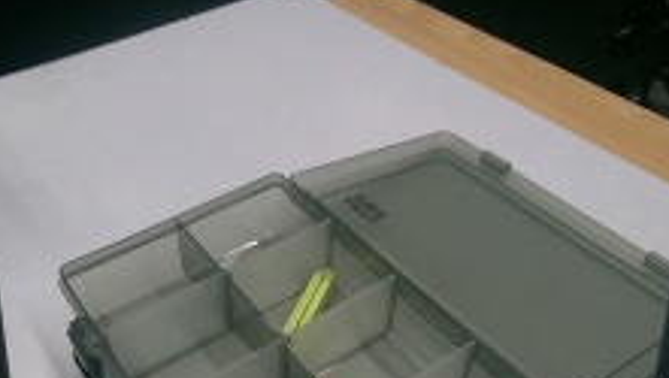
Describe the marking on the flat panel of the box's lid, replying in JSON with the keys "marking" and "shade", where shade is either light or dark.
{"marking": "small raised or printed logo-like lettering", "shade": "dark"}
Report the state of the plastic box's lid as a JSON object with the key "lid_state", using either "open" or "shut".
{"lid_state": "open"}
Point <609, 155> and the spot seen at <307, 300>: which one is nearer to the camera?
The spot seen at <307, 300>.
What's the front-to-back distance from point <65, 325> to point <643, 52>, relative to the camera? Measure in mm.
1417 mm.
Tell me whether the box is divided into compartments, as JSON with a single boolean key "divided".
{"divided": true}
